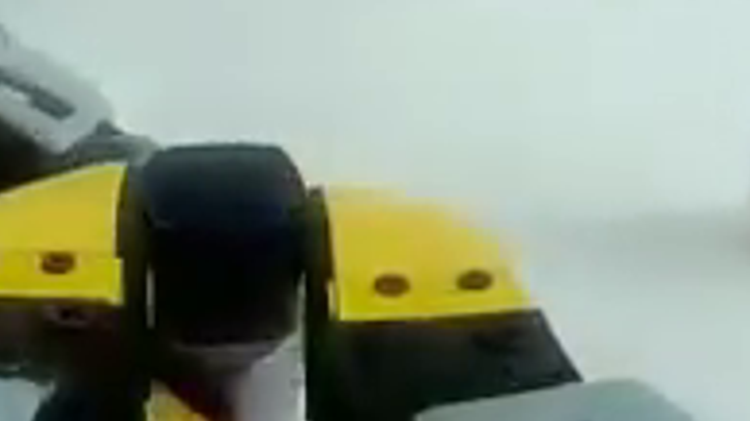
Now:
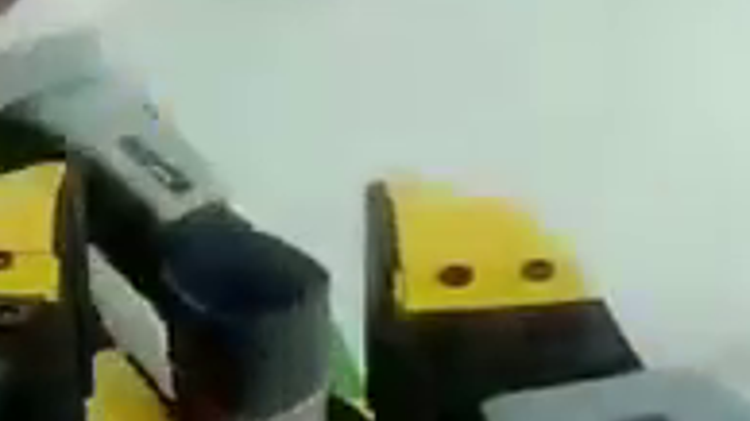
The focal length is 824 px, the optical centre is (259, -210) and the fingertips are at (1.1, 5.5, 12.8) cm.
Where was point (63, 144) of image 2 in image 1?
out of view
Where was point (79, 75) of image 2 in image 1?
out of view
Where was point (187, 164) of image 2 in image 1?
[66, 88]
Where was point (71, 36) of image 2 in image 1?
out of view
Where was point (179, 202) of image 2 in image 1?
[66, 129]
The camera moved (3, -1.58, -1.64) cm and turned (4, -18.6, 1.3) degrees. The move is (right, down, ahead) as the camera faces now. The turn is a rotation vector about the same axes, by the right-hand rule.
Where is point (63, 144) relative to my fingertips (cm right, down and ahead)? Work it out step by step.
In image 1: out of view, so can't triangulate
Depth by eye ~ 19.1 cm
Right of the camera ~ -5.0 cm
Down from the camera ~ 9.0 cm
Offset = (right, down, depth) - fingertips = (-5.0, 9.0, 19.1) - (1.1, 5.5, 12.8) = (-6.1, 3.5, 6.3) cm
Between the fingers? no
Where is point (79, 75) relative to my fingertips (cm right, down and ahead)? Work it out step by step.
In image 1: out of view, so can't triangulate
Depth by eye ~ 21.3 cm
Right of the camera ~ -5.0 cm
Down from the camera ~ 7.8 cm
Offset = (right, down, depth) - fingertips = (-5.0, 7.8, 21.3) - (1.1, 5.5, 12.8) = (-6.1, 2.3, 8.5) cm
Between the fingers? no
